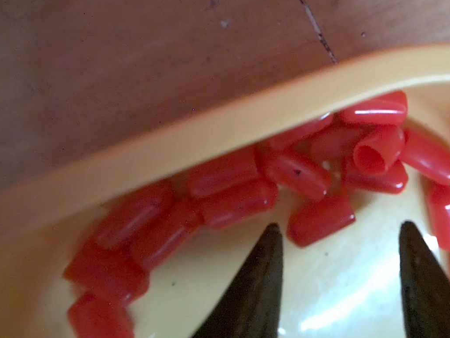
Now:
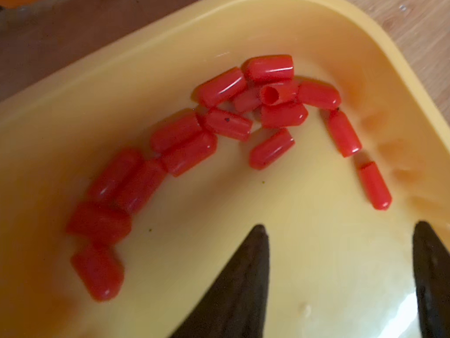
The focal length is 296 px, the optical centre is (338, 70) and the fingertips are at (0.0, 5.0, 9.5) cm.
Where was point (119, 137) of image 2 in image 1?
[153, 172]
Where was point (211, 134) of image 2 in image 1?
[271, 186]
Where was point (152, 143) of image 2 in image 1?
[192, 183]
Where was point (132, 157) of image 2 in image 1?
[164, 197]
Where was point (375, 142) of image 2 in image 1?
out of view
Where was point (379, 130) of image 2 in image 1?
out of view
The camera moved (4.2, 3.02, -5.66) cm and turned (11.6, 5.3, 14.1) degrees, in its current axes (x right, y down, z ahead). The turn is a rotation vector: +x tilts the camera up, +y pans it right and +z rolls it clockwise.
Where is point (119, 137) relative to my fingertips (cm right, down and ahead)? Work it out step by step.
Same point in image 1: (153, 172)
Lens distortion: small
Without the rotation = (153, 172) rotated by (-11.6, -5.3, -14.1) degrees = (132, 311)
Parallax in y = 311 - 137 = 174 px
Pixels from centre = 311 - 70 = 241 px
Depth = (focal length * move down - pixels from centre * move ahead) / parallax = (296 * 3.02 - 241 * (-5.66)) / 174 = (893.92 - (-1364.06)) / 174 = 2257.98 / 174 = 13.0 cm
Right of the camera = (x - centre x) * depth / focal length = (119 - 338) * 13.0 / 296 = -9.6 cm
Down from the camera = (y - centre y) * depth / focal length = (137 - 70) * 13.0 / 296 = 2.9 cm
Offset = (right, down, depth) - fingertips = (-9.6, 2.9, 13.0) - (0.0, 5.0, 9.5) = (-9.6, -2.1, 3.5) cm
Is that point where the fingertips would close? no
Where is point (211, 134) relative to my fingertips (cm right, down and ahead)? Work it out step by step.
Same point in image 1: (271, 186)
Lens distortion: small
Without the rotation = (271, 186) rotated by (-11.6, -5.3, -14.1) degrees = (275, 285)
Parallax in y = 285 - 134 = 151 px
Pixels from centre = 285 - 70 = 215 px
Depth = (focal length * move down - pixels from centre * move ahead) / parallax = (296 * 3.02 - 215 * (-5.66)) / 151 = (893.92 - (-1216.9)) / 151 = 2110.82 / 151 = 14.0 cm
Right of the camera = (x - centre x) * depth / focal length = (211 - 338) * 14.0 / 296 = -6.0 cm
Down from the camera = (y - centre y) * depth / focal length = (134 - 70) * 14.0 / 296 = 3.0 cm
Offset = (right, down, depth) - fingertips = (-6.0, 3.0, 14.0) - (0.0, 5.0, 9.5) = (-6.0, -2.0, 4.5) cm
Is that point where the fingertips would close? no
